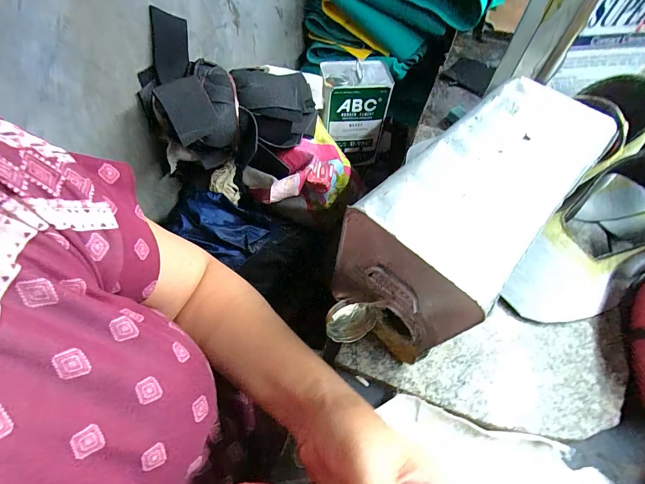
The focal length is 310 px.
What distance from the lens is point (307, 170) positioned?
21.30 inches

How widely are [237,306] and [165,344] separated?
94mm

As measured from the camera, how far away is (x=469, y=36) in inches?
29.01

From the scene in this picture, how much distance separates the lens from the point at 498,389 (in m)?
0.293

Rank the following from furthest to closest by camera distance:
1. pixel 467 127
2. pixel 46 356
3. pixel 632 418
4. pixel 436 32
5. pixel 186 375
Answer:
pixel 436 32, pixel 632 418, pixel 467 127, pixel 186 375, pixel 46 356

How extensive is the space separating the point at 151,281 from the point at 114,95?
42.6 cm

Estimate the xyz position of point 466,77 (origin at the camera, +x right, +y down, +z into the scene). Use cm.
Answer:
(28.2, -32.2, 61.1)

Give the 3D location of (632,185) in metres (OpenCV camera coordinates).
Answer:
(0.392, -0.071, 0.394)

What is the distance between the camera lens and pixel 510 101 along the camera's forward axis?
265 millimetres

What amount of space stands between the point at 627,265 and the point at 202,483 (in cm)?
47.8

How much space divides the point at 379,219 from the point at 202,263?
0.201 meters

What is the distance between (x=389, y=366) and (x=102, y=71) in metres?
0.589

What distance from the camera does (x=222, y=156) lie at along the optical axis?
23.90 inches

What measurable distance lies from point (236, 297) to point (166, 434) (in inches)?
5.01

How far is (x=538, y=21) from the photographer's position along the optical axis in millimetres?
409

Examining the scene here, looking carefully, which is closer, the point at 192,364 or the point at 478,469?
the point at 192,364

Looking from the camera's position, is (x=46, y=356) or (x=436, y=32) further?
(x=436, y=32)

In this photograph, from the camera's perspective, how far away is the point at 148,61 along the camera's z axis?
0.546 meters

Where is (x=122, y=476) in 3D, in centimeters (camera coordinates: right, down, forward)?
(-10.7, 12.5, 16.6)

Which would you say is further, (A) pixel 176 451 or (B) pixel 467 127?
(B) pixel 467 127

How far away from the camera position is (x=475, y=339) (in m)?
0.318

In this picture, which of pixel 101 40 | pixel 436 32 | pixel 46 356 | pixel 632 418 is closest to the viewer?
pixel 46 356

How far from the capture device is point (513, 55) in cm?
45.6
